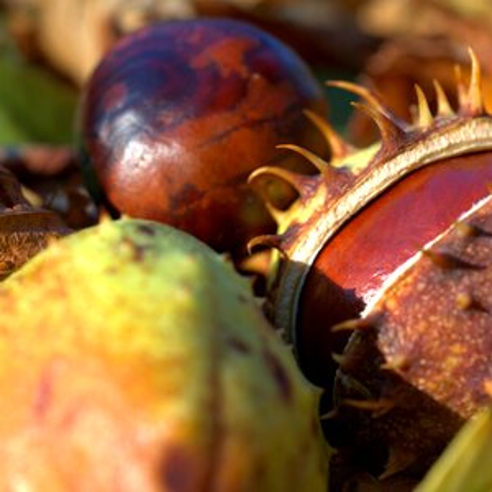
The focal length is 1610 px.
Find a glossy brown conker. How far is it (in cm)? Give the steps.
Position in the image: (195, 125)
Edge pixels: (91, 177), (307, 69)
Span in pixels = √((307 − 91)² + (177 − 69)²) = 241 px
True span ≈ 3.3 cm
Depth = focal length × true span ÷ span in pixels = 1610 × 3.3 ÷ 241 = 22.0 cm
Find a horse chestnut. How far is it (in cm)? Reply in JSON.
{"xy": [451, 269], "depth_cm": 18.4}
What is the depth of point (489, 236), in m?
0.186
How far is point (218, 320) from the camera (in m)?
0.165
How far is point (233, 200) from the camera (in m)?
0.220
